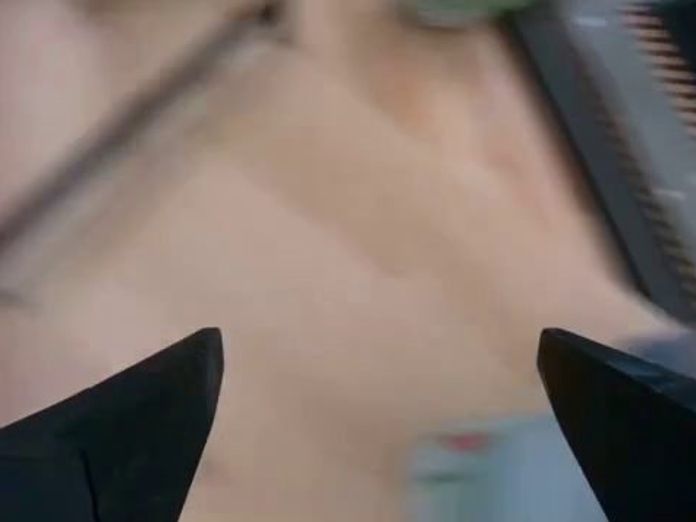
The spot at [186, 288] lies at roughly 0.226 m from the camera.
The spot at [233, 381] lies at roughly 0.216 m from the camera.
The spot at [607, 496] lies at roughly 0.084 m from the camera.
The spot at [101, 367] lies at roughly 0.209 m from the camera.
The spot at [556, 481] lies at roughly 0.226 m from the camera.
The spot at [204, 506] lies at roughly 0.198 m from the camera.
